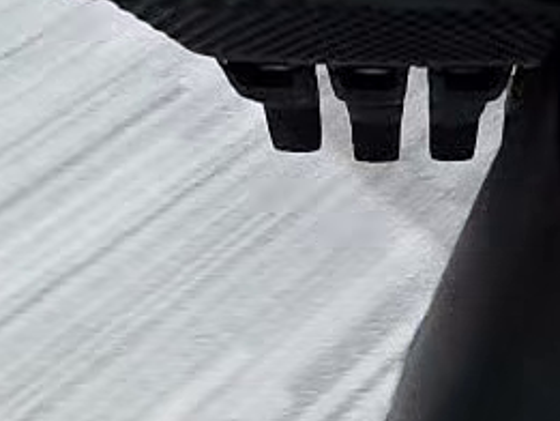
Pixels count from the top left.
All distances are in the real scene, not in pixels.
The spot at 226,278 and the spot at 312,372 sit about 147 millimeters from each other.
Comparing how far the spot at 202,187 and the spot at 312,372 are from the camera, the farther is the spot at 202,187.
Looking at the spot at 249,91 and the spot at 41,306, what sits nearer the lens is the spot at 249,91.
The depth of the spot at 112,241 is 788 millimeters.
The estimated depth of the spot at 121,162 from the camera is 848 millimeters.
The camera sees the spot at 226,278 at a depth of 734 millimeters.
